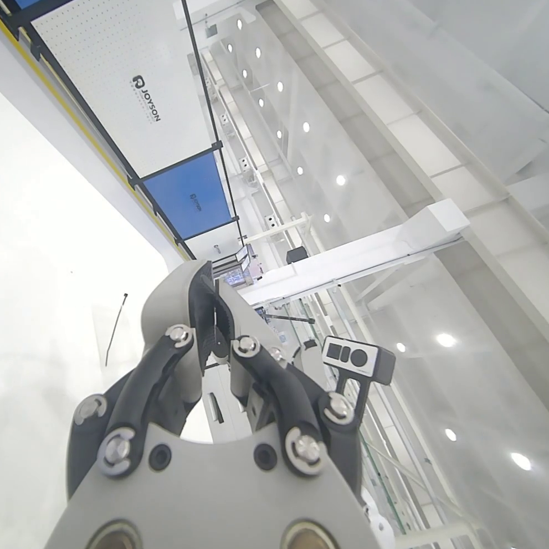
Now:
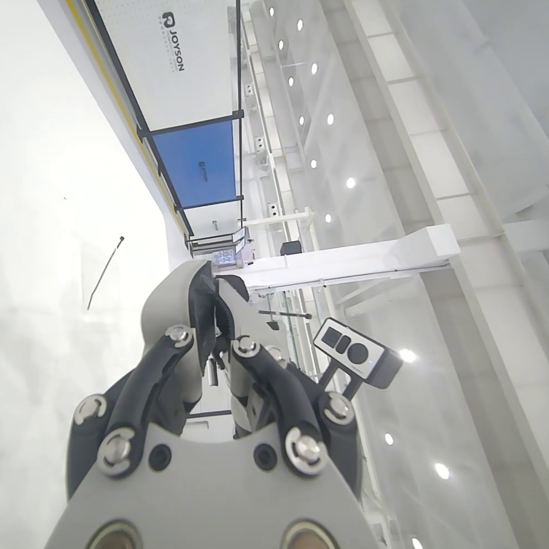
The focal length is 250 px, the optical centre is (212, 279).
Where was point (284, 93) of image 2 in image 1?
[257, 114]
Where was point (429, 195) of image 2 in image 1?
[422, 175]
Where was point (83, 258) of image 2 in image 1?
[94, 319]
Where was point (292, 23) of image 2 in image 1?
[250, 53]
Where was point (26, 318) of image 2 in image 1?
[51, 388]
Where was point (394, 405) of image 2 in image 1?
[445, 396]
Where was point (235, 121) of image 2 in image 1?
[215, 151]
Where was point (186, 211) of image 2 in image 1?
[187, 242]
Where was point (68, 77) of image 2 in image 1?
[57, 166]
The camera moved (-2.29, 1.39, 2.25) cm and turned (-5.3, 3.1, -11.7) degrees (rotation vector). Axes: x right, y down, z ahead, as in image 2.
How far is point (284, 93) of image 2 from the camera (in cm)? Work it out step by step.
In image 1: (257, 114)
Lens distortion: small
Without the rotation = (257, 114) rotated by (5.3, -3.1, 11.7) degrees = (282, 93)
Disparity in x = 282 − 284 = -2 px, too small to triangulate
Depth ≈ 520.2 cm
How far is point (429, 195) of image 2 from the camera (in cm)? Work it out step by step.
In image 1: (422, 175)
Lens distortion: small
Without the rotation = (422, 175) rotated by (5.3, -3.1, 11.7) degrees = (425, 196)
Disparity in x = 425 − 429 = -4 px, too small to triangulate
Depth ≈ 265.5 cm
